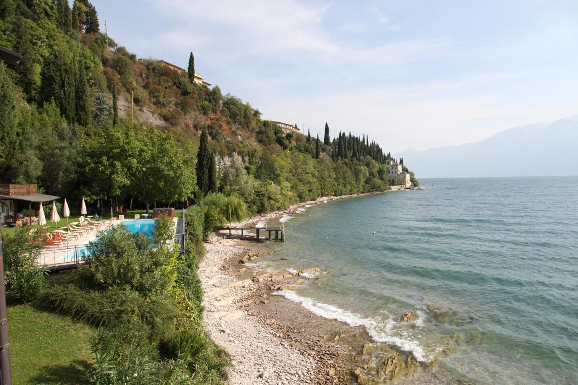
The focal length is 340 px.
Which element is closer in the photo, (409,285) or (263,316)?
(263,316)

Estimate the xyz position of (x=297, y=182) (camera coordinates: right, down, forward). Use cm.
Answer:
(185, -230, 7450)

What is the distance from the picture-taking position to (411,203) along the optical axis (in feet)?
259

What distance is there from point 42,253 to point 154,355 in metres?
7.66

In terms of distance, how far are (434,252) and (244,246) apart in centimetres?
1773

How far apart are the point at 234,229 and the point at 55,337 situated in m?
26.1

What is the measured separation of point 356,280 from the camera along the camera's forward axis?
23.0m

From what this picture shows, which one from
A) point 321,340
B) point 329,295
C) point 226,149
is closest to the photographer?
point 321,340

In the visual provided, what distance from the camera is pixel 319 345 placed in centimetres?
1441

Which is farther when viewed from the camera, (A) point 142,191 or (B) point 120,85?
(B) point 120,85

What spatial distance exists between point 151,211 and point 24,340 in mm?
23622

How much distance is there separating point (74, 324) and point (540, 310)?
21.9 meters

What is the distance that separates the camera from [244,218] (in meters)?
40.3

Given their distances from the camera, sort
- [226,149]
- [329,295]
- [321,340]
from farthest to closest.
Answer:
[226,149], [329,295], [321,340]

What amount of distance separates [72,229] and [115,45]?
5713cm

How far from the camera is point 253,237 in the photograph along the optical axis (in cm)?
3631

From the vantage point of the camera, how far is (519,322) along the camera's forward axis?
55.3 feet

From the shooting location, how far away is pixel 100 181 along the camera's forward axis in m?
28.5

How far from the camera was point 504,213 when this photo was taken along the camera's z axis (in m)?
57.4

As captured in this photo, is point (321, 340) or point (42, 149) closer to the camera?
point (321, 340)

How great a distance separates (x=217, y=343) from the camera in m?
14.0

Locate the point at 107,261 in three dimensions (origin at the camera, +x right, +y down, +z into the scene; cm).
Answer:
(-648, 247, 1205)

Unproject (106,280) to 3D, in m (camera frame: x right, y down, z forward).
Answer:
(-6.39, 3.09, 11.83)
